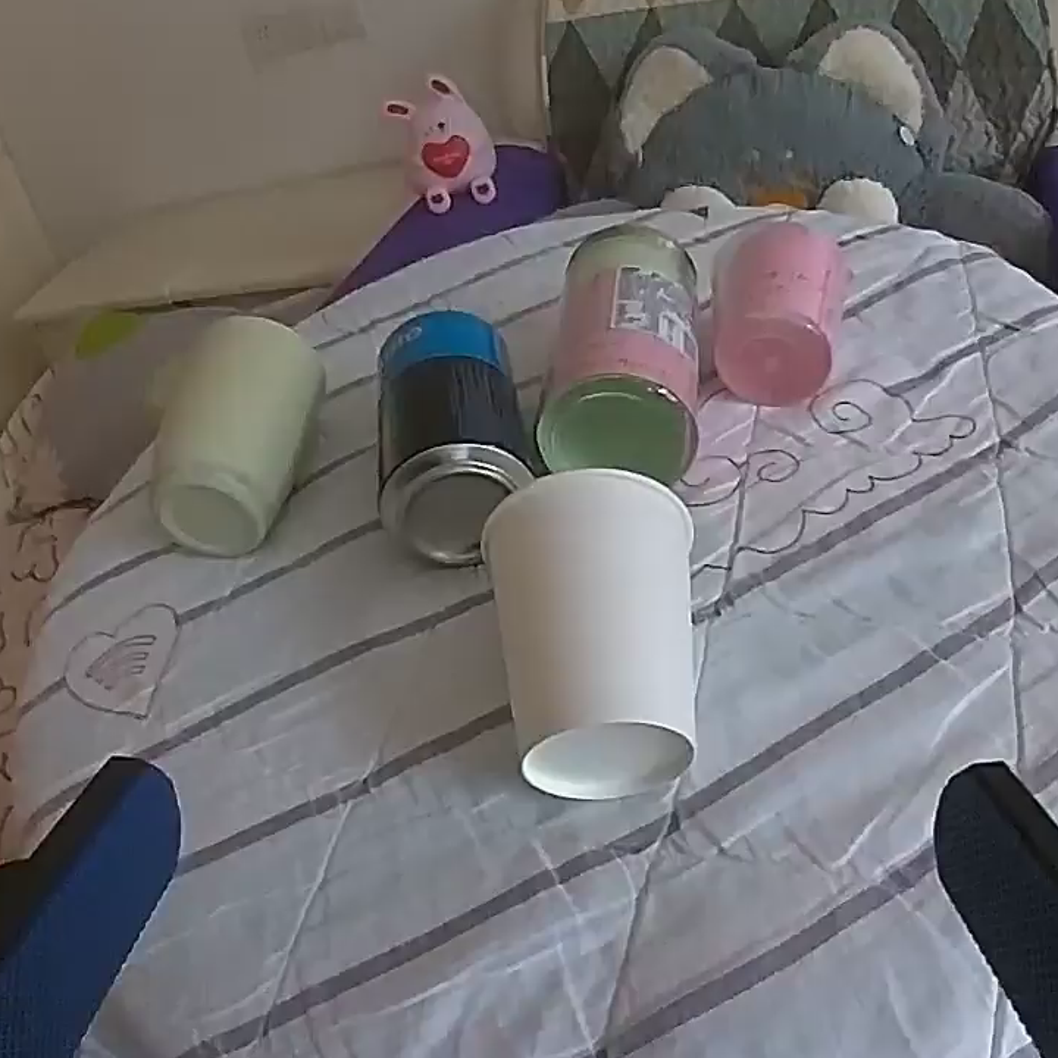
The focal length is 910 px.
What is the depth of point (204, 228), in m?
1.572
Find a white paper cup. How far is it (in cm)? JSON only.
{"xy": [588, 557], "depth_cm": 27.5}
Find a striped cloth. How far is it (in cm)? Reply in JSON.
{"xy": [703, 1035], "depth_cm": 21.1}
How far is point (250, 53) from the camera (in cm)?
144.7
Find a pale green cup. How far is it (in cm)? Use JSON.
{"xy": [246, 391], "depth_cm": 40.9}
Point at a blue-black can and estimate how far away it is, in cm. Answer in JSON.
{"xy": [459, 451], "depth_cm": 34.1}
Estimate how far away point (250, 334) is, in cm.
42.8
